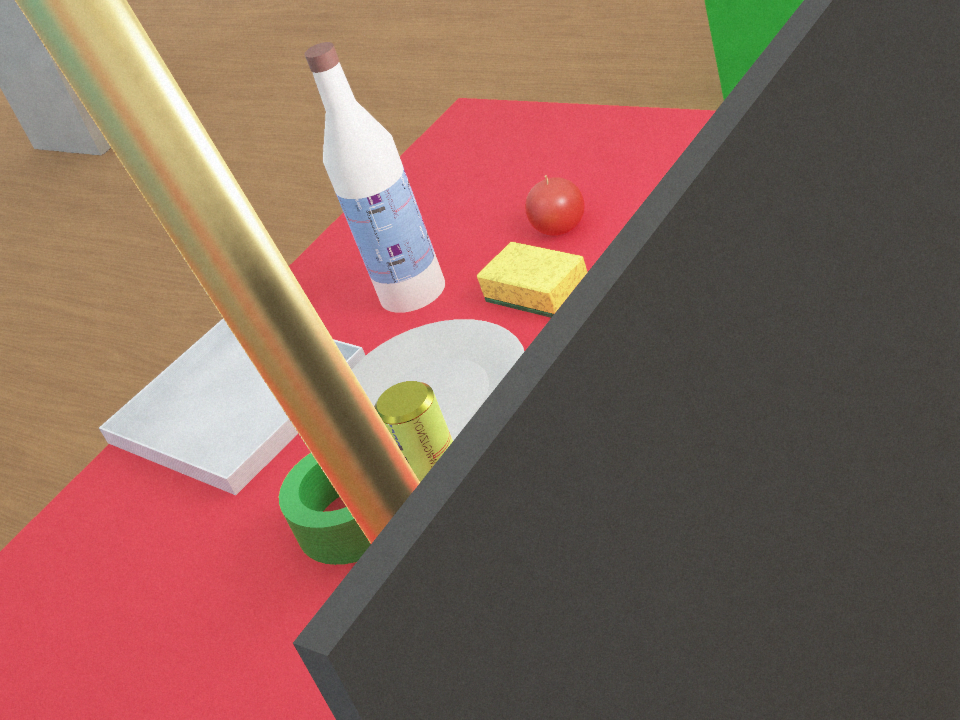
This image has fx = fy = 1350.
<question>I'd like the distance from the camera to the sponge seen at 531,278. Use meters.</question>
<answer>I'd estimate 1.39 m.</answer>
<question>What distance is the bottle seen at 374,193 from the camera at? Use meters.</question>
<answer>That's 1.38 m.</answer>
<question>how far is it the spot at pixel 566,236 to the sponge seen at 531,278
Use meters.</question>
<answer>Around 0.13 m, point to point.</answer>
<question>Estimate the real-world distance between the bottle seen at 374,193 and the tray seen at 209,414. Use meters.</question>
<answer>Approximately 0.29 m.</answer>
<question>distance the spot at pixel 807,29 and the spot at pixel 944,374
Use meters.</question>
<answer>That's roughly 0.47 m.</answer>
<question>Is the tray seen at 209,414 more remote from the camera than the spot at pixel 914,249?</question>
<answer>yes</answer>
